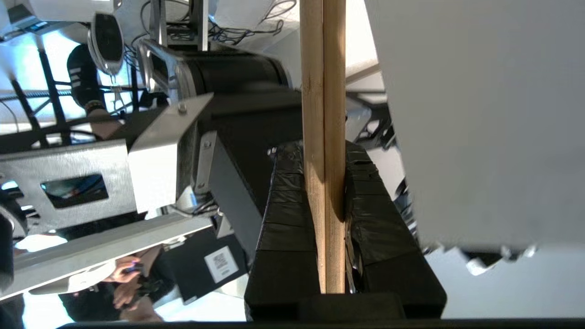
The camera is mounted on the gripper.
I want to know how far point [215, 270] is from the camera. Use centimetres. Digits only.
98.1
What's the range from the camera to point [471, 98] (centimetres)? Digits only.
14.0
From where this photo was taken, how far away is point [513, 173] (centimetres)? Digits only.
13.4
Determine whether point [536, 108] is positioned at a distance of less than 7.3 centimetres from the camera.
Nope
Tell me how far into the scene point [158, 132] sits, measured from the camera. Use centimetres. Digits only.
32.2
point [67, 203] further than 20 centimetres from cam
Yep
